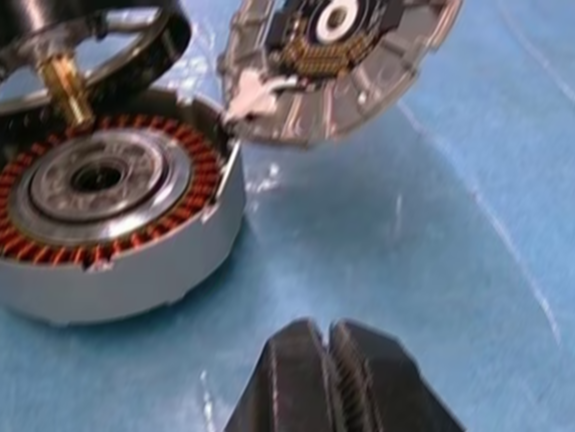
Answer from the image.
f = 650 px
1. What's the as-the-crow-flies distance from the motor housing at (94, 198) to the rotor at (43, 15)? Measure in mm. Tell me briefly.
Close to 55 mm.
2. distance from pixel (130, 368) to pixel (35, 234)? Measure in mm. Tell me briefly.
Around 48 mm, point to point.
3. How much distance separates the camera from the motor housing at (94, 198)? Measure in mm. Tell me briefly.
Looks like 197 mm.
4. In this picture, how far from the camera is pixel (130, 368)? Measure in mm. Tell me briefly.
About 189 mm.
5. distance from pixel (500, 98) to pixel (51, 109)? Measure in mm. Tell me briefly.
I'd say 182 mm.
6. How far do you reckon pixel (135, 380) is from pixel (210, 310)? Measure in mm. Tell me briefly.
It's about 33 mm.
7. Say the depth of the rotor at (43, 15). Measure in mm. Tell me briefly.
The depth is 165 mm.
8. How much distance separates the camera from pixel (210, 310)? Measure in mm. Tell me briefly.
About 206 mm from the camera.
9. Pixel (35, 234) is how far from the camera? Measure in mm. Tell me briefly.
Close to 188 mm.
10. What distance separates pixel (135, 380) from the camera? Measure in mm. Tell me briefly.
Looks like 187 mm.
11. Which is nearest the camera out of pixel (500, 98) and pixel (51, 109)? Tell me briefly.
Pixel (51, 109) is closer.
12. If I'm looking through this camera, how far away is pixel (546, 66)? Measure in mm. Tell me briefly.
306 mm from the camera.
